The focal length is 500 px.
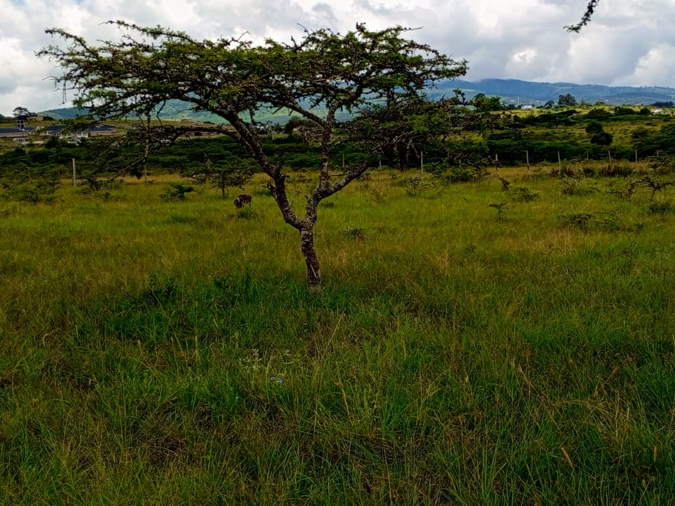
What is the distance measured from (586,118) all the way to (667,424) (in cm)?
8114

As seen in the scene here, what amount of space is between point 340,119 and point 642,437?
19.8ft

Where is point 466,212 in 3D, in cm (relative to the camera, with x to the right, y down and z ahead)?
(404, -126, 1512)

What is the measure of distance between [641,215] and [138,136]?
1215 cm

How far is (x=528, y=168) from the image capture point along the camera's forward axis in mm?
32681

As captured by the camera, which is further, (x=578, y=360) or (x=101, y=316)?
(x=101, y=316)

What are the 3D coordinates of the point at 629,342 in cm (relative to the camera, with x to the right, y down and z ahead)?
(281, 86, 448)

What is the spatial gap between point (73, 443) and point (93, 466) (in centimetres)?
44

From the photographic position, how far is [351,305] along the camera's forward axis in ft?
21.1

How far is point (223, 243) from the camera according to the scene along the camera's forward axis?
11.6 metres

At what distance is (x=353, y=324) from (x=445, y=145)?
2.87 meters

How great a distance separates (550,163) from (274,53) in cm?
3966

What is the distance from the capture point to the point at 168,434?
12.6 feet

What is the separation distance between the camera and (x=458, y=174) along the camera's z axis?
81.6 feet

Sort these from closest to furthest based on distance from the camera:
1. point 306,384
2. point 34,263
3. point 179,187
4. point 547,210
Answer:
point 306,384 → point 34,263 → point 547,210 → point 179,187

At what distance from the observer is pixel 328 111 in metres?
7.05

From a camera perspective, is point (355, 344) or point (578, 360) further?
point (355, 344)

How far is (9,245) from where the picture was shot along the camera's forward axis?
41.3 feet

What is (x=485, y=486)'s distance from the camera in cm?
279

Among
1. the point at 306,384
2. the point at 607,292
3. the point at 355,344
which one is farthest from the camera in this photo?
the point at 607,292

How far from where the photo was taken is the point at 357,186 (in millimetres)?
25072

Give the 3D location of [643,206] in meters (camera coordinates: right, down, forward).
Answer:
(9.06, -1.38, 13.81)

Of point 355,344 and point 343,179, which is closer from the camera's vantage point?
point 355,344
